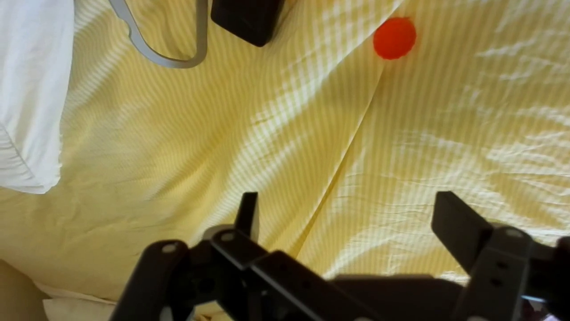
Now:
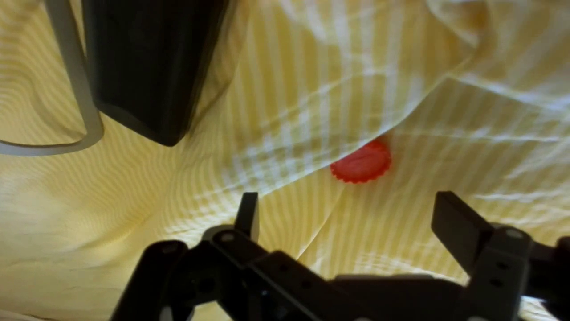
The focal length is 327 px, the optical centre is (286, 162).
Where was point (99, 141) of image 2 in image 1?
[203, 61]
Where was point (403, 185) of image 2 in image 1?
[426, 57]
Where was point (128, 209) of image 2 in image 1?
[211, 131]
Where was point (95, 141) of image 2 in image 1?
[200, 60]
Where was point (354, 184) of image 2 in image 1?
[391, 60]
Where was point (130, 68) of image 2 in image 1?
out of view
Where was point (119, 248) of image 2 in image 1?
[193, 185]
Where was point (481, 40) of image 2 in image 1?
out of view
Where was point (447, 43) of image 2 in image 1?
out of view
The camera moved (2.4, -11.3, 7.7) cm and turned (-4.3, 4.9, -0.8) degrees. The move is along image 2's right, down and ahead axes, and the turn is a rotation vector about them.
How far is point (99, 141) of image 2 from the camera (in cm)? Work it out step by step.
In image 1: (203, 61)
Lens distortion: small
Corrected for the turn = (203, 61) rotated by (4.3, -4.9, 0.8) degrees = (171, 29)
Shift in y = 29 − 141 = -112 px
Pixels from centre = 29 − 162 = -133 px
Depth = (focal length × move down − pixels from centre × move ahead) / shift = (327 × (-11.3) − (-133) × 7.7) / (-112) = (-3695.1 − (-1024.1)) / (-112) = -2671 / (-112) = 23.8 cm
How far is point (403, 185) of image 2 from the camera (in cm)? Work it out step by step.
In image 1: (426, 57)
Lens distortion: small
Corrected for the turn = (426, 57) rotated by (4.3, -4.9, 0.8) degrees = (399, 35)
Shift in y = 35 − 185 = -150 px
Pixels from centre = 35 − 162 = -127 px
Depth = (focal length × move down − pixels from centre × move ahead) / shift = (327 × (-11.3) − (-127) × 7.7) / (-150) = (-3695.1 − (-977.9)) / (-150) = -2717.2 / (-150) = 18.1 cm
